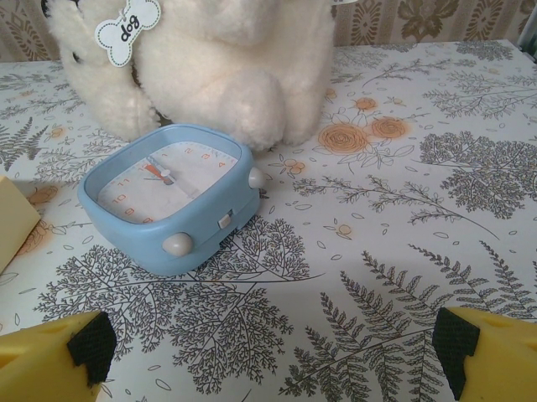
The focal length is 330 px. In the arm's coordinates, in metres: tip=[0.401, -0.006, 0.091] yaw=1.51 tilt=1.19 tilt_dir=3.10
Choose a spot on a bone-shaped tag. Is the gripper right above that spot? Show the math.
Bone-shaped tag: at (127, 26)
Spot straight below the gripper: (282, 392)
Error right in the picture: about -0.093 m
Error up in the picture: about 0.198 m
Picture right, in the arm's axes = (cos(yaw), sin(yaw)) = (cos(1.51), sin(1.51)) = (0.061, 0.998)
Picture up, in the arm's axes = (-sin(yaw), cos(yaw)) = (-0.998, 0.061)
Move = error right * picture right + error up * picture up = -0.093 * (0.061, 0.998) + 0.198 * (-0.998, 0.061) = (-0.203, -0.081) m
Goal = tip + move = (0.401, -0.006) + (-0.203, -0.081) = (0.198, -0.087) m
Length of the move = sqrt((-0.203)^2 + (-0.081)^2) = 0.219 m
Lined up (within 0.02 m)? 0.219 >= 0.02, so no
